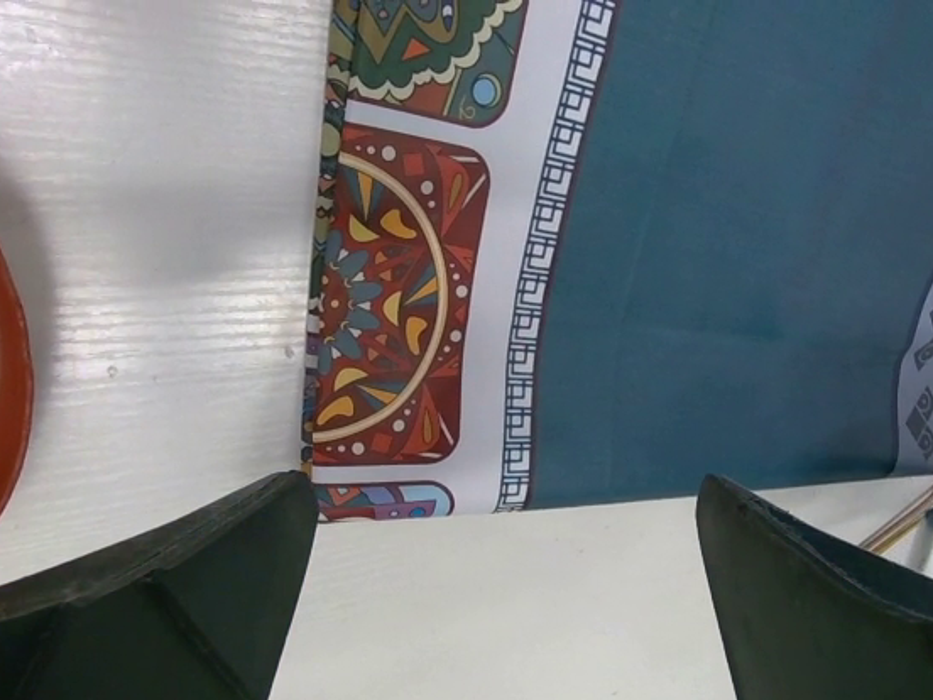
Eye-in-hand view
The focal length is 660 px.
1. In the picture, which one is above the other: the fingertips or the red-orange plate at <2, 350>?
the red-orange plate at <2, 350>
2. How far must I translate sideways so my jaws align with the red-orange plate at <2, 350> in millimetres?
left 132
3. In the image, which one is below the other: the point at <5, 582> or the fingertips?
the point at <5, 582>
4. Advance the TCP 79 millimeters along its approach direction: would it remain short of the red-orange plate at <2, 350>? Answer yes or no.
no
